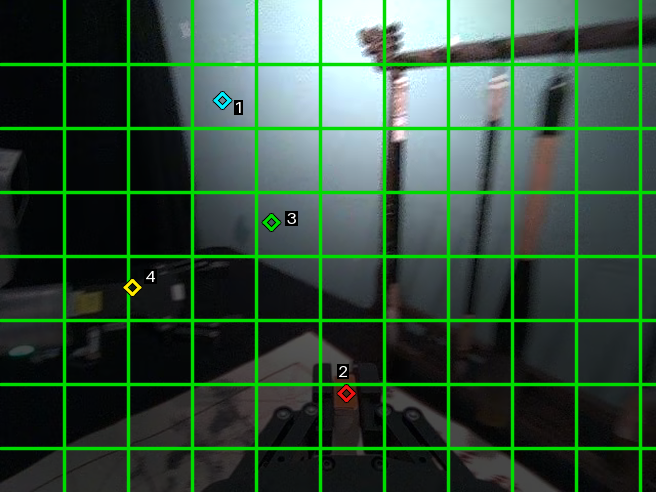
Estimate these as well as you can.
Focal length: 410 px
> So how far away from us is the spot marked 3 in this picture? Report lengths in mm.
757 mm
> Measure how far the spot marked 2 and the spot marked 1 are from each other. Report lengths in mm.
764 mm
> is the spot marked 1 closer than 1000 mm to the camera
yep
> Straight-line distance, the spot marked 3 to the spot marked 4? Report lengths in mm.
395 mm
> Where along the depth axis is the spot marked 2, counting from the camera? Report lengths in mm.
145 mm
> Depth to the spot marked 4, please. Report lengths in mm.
381 mm
